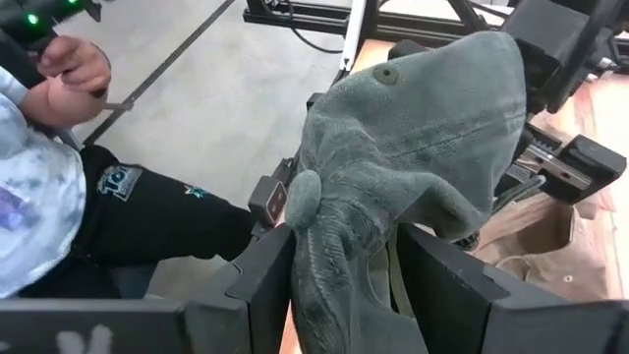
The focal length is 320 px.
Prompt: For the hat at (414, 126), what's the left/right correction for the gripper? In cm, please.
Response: Right: 2.3 cm.

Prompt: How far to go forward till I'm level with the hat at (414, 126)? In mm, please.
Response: 11 mm.

